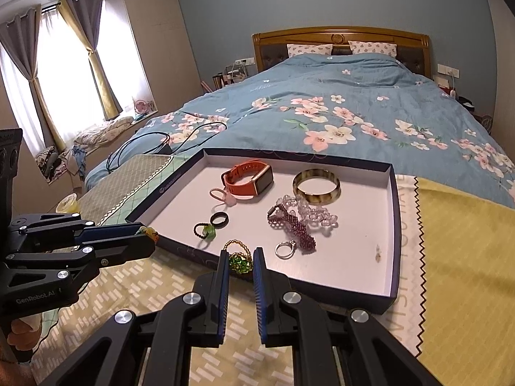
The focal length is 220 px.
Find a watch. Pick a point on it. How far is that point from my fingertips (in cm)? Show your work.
Where the fingertips would meet: pixel (241, 263), depth ~ 12.9 cm
Watch: pixel (263, 178), depth ~ 28.3 cm
Ahead = object depth - fingertip depth = 28.3 - 12.9 = 15.4 cm
Right of the fingertips ~ 2.9 cm
Down from the fingertips ~ -6.8 cm
Total distance = sqrt(ahead**2 + right**2 + down**2) = sqrt(15.4**2 + 2.9**2 + (-6.8)**2) = 17.1 cm
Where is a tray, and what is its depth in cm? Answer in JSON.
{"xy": [353, 267], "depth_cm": 17.9}
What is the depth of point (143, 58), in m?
1.920
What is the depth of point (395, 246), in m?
0.161
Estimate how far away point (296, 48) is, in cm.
166.7
